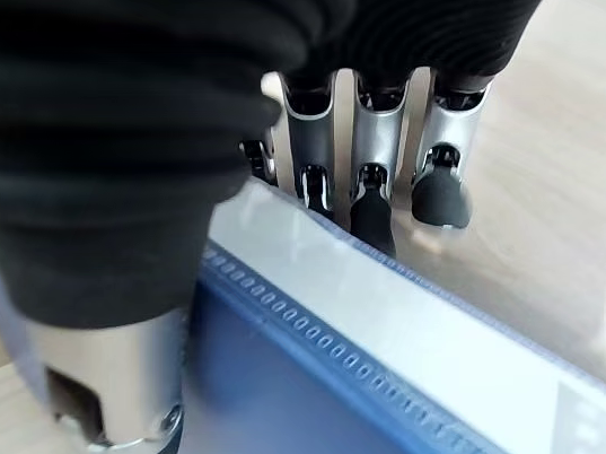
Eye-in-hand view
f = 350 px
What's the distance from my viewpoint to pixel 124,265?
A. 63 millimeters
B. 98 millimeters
A. 63 millimeters
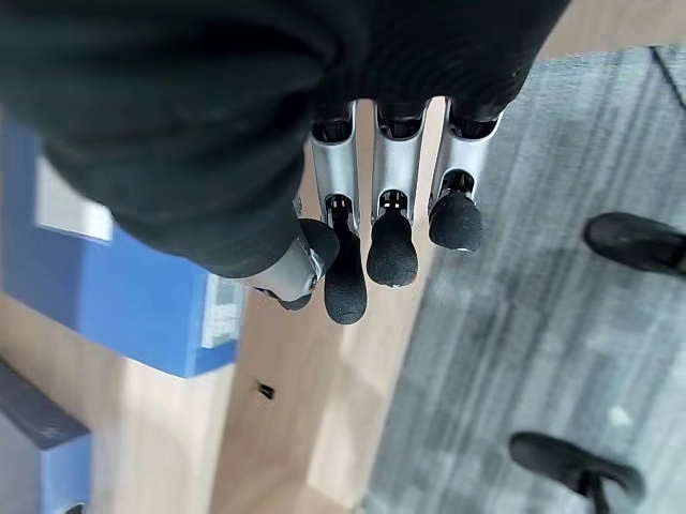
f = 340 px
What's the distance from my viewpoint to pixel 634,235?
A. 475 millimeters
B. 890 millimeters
A. 475 millimeters
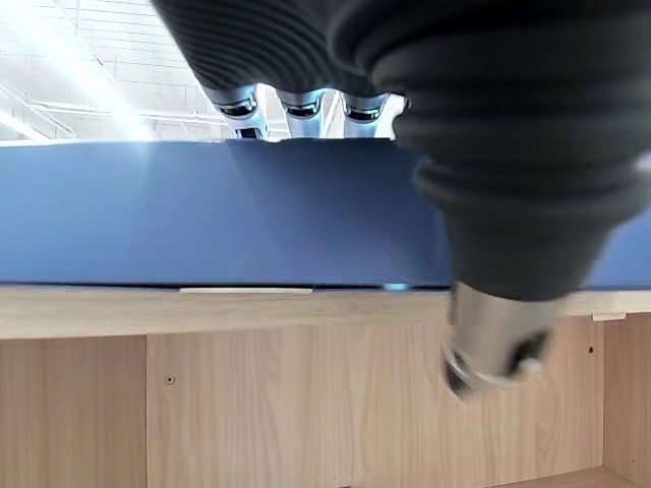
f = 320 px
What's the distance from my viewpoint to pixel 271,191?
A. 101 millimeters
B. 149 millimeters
A. 101 millimeters
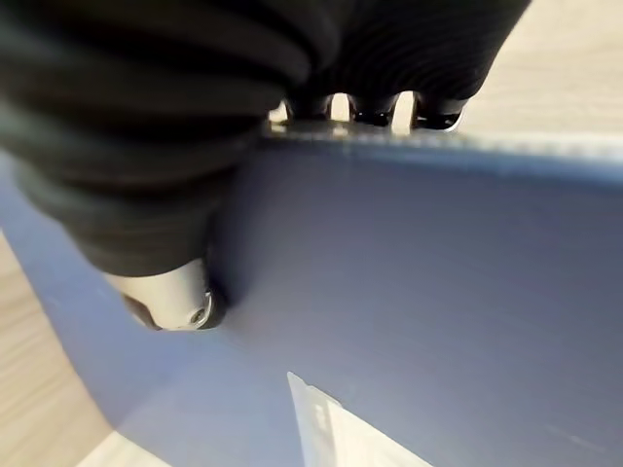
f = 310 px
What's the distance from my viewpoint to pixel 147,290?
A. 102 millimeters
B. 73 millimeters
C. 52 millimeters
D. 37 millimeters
A. 102 millimeters
